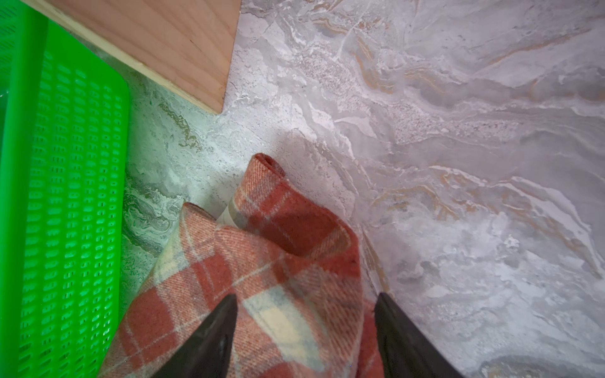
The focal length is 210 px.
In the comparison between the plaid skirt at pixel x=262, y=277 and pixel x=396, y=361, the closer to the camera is pixel x=396, y=361.
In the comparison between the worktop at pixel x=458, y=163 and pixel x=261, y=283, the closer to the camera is pixel x=261, y=283.
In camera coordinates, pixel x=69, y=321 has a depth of 17.0 centimeters.
